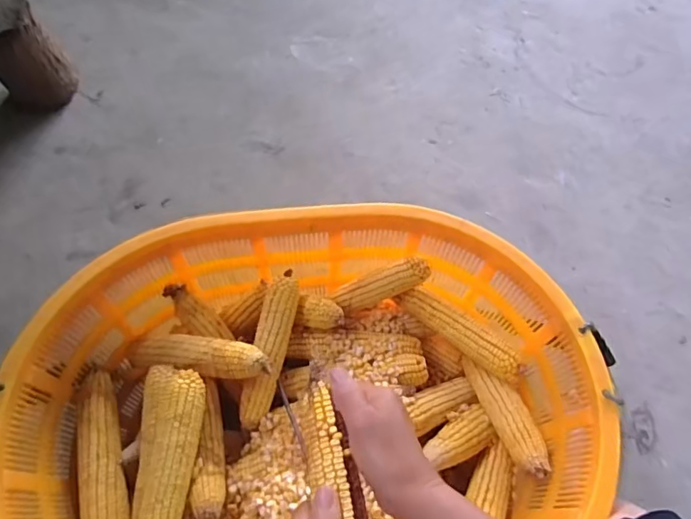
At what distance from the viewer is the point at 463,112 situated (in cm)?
123.3

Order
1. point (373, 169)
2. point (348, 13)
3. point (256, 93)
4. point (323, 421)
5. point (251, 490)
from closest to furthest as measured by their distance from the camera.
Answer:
point (323, 421), point (251, 490), point (373, 169), point (256, 93), point (348, 13)

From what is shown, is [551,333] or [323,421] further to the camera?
[551,333]

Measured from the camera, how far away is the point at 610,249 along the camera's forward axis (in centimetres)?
103.2

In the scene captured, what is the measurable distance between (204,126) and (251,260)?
65.0cm

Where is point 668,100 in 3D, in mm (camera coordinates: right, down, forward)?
(832, -408, 1279)

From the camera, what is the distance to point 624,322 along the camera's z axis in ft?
3.10

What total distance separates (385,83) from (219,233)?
81.7 centimetres

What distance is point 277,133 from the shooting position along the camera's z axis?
116.0cm

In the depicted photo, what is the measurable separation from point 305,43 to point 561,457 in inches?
46.90

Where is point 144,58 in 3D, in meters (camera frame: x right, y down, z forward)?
(-0.515, -0.515, 1.274)

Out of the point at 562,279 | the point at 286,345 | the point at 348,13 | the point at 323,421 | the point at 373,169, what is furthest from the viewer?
the point at 348,13

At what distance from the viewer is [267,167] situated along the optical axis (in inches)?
43.07

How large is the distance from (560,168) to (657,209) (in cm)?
22.2

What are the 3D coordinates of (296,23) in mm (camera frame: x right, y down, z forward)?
(-138, -666, 1401)

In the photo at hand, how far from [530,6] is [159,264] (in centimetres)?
141.9

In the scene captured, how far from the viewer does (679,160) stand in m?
1.19

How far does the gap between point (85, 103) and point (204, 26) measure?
0.39 metres

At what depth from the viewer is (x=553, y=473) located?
57.0 centimetres

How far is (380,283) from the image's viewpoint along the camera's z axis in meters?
0.69

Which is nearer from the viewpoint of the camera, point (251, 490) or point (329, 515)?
point (329, 515)

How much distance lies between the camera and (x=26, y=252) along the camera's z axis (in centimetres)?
96.3

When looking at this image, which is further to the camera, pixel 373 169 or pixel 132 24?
pixel 132 24
